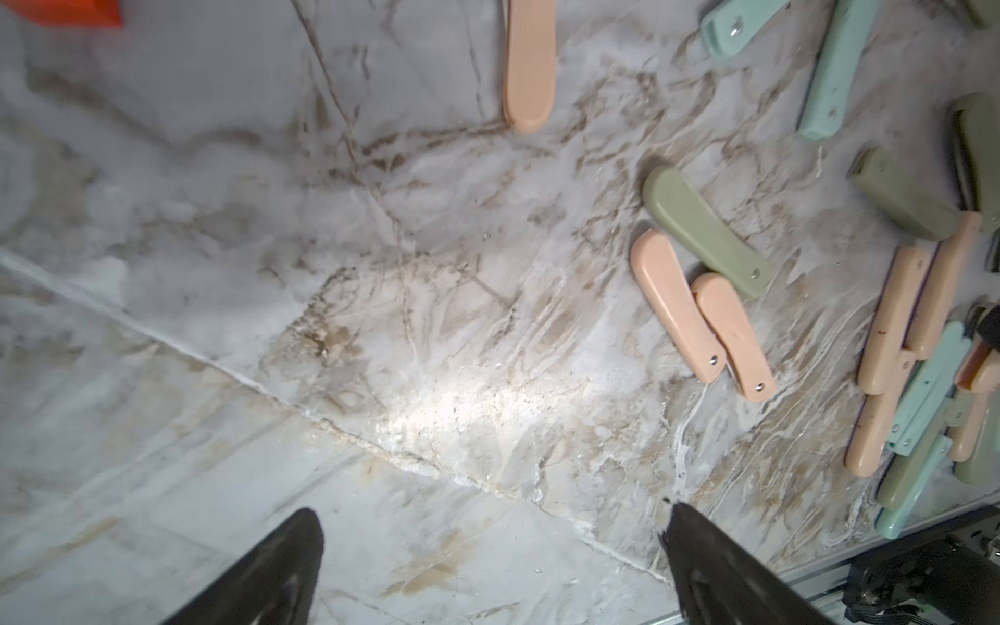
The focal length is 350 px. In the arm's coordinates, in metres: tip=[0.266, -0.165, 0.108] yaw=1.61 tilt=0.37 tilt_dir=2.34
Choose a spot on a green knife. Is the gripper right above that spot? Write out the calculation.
Green knife: at (678, 209)
Going straight down, the gripper lands at: (445, 388)
Error right in the image ≈ 0.119 m
Error up in the image ≈ 0.082 m
Image right, in the arm's axes = (cos(yaw), sin(yaw)) = (cos(1.61), sin(1.61)) = (-0.039, 0.999)
Image up, in the arm's axes = (-sin(yaw), cos(yaw)) = (-0.999, -0.039)
Move = error right × image right + error up × image up = 0.119 × (-0.039, 0.999) + 0.082 × (-0.999, -0.039) = (-0.087, 0.116) m
Goal = tip + move = (0.266, -0.165) + (-0.087, 0.116) = (0.179, -0.049) m
Distance to move = √((-0.087)² + 0.116²) = 0.145 m
Lined up (within 0.02 m)? 0.145 ≥ 0.02, so no
